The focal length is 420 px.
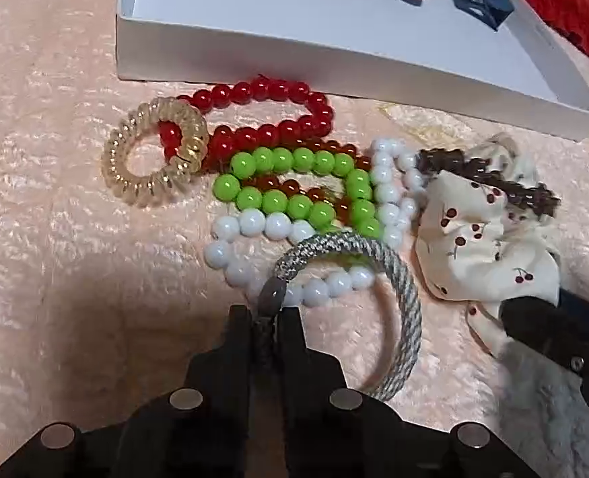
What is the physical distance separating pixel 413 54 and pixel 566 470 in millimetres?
247

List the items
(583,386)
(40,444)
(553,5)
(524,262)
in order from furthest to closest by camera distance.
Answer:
(553,5)
(524,262)
(583,386)
(40,444)

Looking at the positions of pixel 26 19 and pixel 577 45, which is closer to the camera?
pixel 26 19

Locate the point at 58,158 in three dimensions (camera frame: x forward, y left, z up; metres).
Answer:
(0.133, 0.086, 0.029)

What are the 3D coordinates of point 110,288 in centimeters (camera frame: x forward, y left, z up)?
(12.0, 5.7, -1.6)

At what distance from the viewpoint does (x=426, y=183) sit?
16.9 centimetres

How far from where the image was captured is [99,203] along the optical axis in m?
0.131

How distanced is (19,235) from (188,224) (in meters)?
0.060

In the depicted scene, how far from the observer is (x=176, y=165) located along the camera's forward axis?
0.432ft

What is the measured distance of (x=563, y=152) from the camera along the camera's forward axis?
0.252 metres

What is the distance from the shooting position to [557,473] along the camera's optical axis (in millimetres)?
139

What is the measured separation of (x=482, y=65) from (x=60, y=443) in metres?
0.314

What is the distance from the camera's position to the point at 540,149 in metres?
0.240

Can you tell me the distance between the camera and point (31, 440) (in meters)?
0.060

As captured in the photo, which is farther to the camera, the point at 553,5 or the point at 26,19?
the point at 553,5

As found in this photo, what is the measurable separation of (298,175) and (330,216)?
0.087ft

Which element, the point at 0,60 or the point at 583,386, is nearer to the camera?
the point at 583,386

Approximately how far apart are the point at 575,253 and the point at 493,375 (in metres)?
0.110

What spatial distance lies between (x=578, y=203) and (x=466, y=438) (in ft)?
0.763

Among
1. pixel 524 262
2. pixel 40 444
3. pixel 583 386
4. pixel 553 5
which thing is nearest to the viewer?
pixel 40 444

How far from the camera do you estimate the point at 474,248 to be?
14.1 cm

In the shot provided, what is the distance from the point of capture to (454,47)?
0.845 feet

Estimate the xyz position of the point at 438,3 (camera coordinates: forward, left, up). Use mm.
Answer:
(288, -123, 191)
